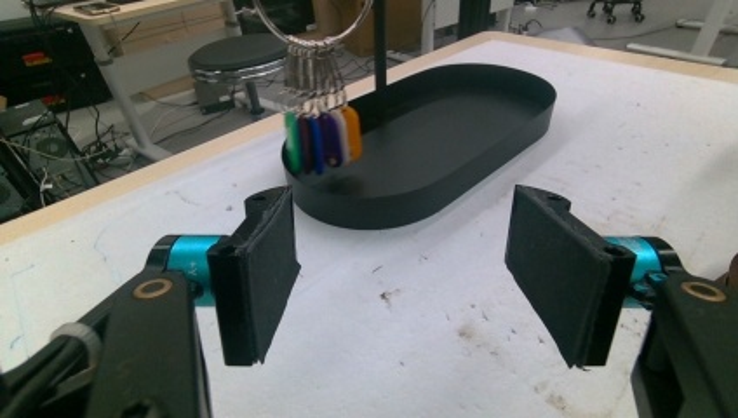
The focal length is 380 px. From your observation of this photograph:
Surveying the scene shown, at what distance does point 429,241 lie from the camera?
0.260 m

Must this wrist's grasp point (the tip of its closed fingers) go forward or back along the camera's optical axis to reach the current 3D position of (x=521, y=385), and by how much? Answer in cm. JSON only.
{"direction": "forward", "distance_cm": 6.6}

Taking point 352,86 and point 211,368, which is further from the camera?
point 352,86

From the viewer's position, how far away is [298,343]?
0.672ft

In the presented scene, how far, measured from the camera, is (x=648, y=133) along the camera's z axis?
1.161 ft

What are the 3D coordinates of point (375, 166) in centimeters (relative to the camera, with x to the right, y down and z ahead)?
(0.7, -3.7, 33.8)

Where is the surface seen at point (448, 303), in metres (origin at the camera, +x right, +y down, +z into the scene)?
(0.047, 0.056, 0.219)

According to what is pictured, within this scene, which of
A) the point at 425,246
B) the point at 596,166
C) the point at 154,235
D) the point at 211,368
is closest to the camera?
the point at 211,368

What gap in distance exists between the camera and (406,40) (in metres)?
2.523

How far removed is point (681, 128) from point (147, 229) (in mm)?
486

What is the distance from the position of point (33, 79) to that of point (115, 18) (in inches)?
56.15

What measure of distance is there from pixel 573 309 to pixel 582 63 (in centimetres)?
53.4

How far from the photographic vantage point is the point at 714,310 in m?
0.060

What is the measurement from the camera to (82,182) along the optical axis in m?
1.356

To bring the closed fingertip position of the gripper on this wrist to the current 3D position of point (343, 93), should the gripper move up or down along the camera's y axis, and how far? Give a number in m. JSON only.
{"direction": "up", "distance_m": 0.097}

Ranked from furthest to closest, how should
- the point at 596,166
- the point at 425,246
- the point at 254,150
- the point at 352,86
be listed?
the point at 352,86 → the point at 254,150 → the point at 596,166 → the point at 425,246

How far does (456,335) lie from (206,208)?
220 mm

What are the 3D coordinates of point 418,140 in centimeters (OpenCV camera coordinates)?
(5.0, -6.6, 37.0)

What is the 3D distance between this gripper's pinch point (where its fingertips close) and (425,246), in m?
0.148

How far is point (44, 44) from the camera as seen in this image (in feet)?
6.206

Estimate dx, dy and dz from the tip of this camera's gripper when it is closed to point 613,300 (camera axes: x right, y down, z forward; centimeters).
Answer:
(3.6, 1.1, -4.2)

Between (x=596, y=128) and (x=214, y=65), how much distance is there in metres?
0.938

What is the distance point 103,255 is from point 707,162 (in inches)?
18.94

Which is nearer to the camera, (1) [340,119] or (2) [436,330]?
(2) [436,330]

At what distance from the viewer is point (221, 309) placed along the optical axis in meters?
0.073

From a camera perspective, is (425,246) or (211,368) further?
(425,246)

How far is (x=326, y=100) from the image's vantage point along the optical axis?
29.2cm
